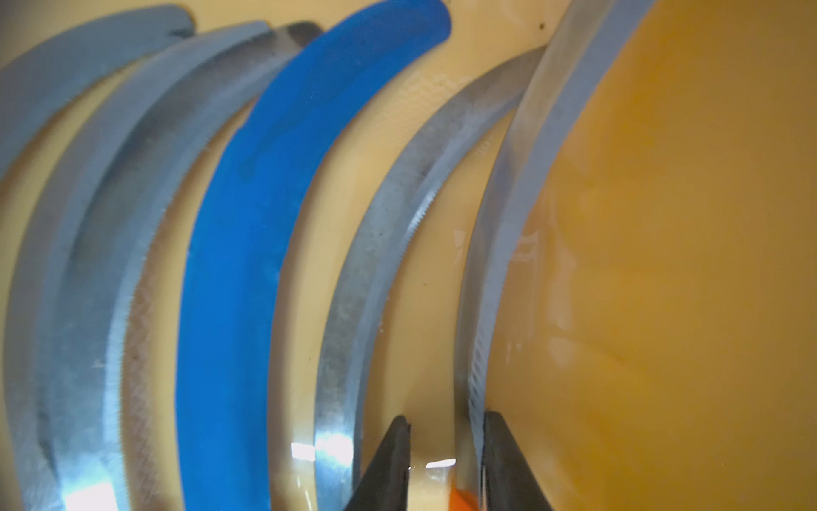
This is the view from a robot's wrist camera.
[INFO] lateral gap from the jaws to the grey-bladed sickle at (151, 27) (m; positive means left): 0.07
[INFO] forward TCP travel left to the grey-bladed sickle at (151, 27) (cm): 3
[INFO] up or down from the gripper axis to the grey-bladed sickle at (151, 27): up
